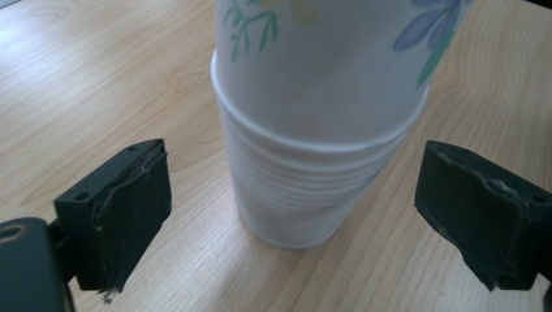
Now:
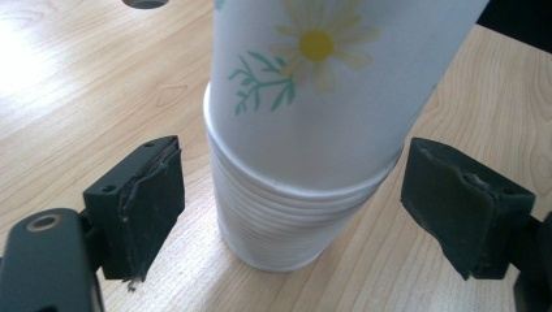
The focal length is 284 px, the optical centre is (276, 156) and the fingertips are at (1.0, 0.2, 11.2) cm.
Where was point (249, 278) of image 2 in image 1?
[265, 255]
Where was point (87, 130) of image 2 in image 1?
[113, 117]
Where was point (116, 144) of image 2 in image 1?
[139, 130]
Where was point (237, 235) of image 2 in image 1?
[253, 214]
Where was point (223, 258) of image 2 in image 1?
[240, 235]
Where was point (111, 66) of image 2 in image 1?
[132, 56]
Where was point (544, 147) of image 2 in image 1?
out of view
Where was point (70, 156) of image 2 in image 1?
[99, 142]
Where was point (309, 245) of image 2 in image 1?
[322, 222]
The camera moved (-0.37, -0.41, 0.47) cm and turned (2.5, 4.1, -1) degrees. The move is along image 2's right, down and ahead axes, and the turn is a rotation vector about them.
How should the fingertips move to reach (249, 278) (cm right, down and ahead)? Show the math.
Match in image 1: (265, 255)
Lens distortion: small
Corrected for the turn = (265, 255) rotated by (-2.5, -4.1, 1) degrees = (242, 269)
Disparity in y = 269 - 278 = -9 px, too small to triangulate
Depth by eye ≈ 15.8 cm
Right of the camera = (x - centre x) × depth / focal length = (249 - 276) × 15.8 / 284 = -1.5 cm
Down from the camera = (y - centre y) × depth / focal length = (278 - 156) × 15.8 / 284 = 6.8 cm
Offset = (right, down, depth) - fingertips = (-1.5, 6.8, 15.8) - (1.0, 0.2, 11.2) = (-2.5, 6.6, 4.6) cm
Would closing now pinch that exact spot? no
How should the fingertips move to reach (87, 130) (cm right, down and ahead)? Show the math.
Match in image 1: (113, 117)
Lens distortion: small
Corrected for the turn = (113, 117) rotated by (-2.5, -4.1, 1) degrees = (86, 125)
Disparity in y = 125 - 130 = -5 px, too small to triangulate
Depth by eye ≈ 20.1 cm
Right of the camera = (x - centre x) × depth / focal length = (87 - 276) × 20.1 / 284 = -13.4 cm
Down from the camera = (y - centre y) × depth / focal length = (130 - 156) × 20.1 / 284 = -1.8 cm
Offset = (right, down, depth) - fingertips = (-13.4, -1.8, 20.1) - (1.0, 0.2, 11.2) = (-14.4, -2.0, 8.9) cm
Would closing now pinch that exact spot? no
